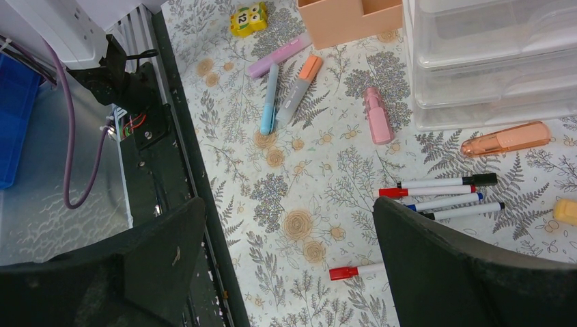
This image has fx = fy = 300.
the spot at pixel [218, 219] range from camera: 448 mm
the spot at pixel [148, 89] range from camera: 562 mm
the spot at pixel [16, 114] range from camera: 704 mm
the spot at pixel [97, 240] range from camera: 515 mm
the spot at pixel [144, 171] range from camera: 526 mm
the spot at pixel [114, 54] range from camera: 473 mm
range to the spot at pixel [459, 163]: 348 mm
